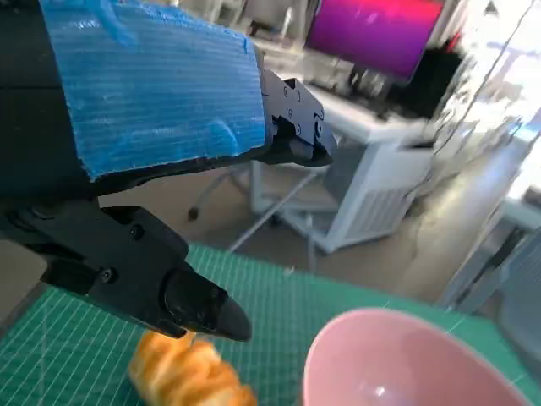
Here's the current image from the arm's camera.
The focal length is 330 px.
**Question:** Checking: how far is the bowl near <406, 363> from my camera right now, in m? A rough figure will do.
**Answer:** 0.31 meters.

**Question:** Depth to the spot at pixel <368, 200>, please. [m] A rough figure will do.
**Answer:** Looks like 1.55 meters.

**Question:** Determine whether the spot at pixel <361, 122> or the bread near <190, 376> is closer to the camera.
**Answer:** I'd say the bread near <190, 376>.

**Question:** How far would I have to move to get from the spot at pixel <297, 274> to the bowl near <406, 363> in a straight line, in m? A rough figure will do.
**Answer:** They're about 0.19 meters apart.

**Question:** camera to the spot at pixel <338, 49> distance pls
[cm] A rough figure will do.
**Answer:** The spot at pixel <338, 49> sits about 154 centimeters away.

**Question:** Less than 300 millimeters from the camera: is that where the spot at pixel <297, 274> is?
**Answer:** no

